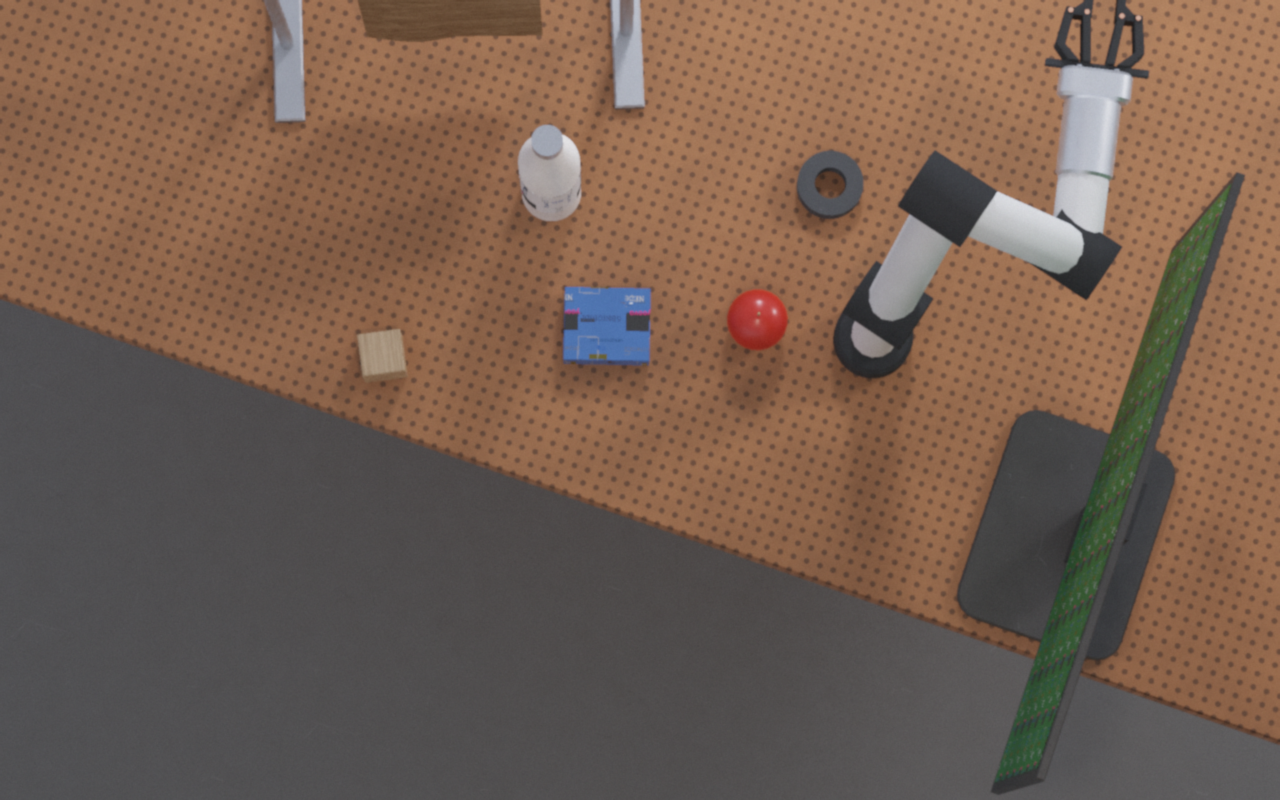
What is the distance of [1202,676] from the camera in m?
3.33

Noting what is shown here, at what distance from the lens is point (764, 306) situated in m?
3.32

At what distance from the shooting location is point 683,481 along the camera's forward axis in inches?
131.96

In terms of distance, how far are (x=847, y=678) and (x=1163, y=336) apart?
1.15 metres

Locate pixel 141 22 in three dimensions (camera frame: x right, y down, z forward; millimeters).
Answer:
(-507, -384, 3418)

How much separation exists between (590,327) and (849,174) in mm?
304

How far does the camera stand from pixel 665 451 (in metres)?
3.36

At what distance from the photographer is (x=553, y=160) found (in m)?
3.19

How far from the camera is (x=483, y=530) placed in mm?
4107

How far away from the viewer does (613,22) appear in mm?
3409

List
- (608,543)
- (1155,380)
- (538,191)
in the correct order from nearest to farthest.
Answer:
(1155,380) → (538,191) → (608,543)

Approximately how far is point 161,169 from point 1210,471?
1096mm

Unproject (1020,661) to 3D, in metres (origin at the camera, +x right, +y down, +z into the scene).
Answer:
(0.462, 0.318, 4.088)

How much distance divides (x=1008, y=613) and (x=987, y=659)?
2.535 feet

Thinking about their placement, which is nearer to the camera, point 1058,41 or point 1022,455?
point 1058,41

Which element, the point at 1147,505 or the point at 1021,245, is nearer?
the point at 1021,245

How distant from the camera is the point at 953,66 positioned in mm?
3418
